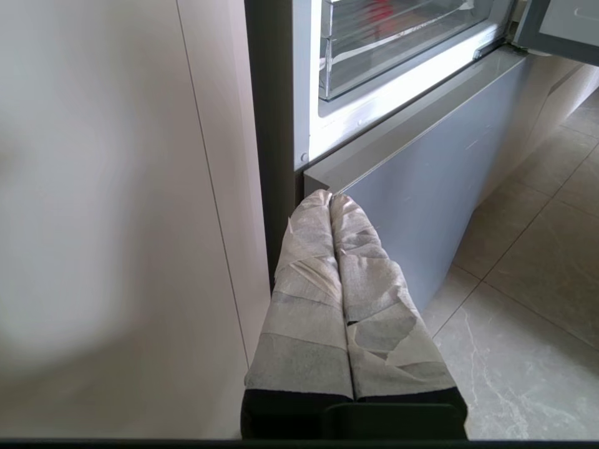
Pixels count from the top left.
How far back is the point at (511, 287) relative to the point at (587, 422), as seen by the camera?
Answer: 0.298 meters
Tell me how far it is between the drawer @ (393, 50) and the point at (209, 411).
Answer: 0.651 meters
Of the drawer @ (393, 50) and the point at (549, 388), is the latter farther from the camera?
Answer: Yes
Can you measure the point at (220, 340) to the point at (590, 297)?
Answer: 1.272 meters
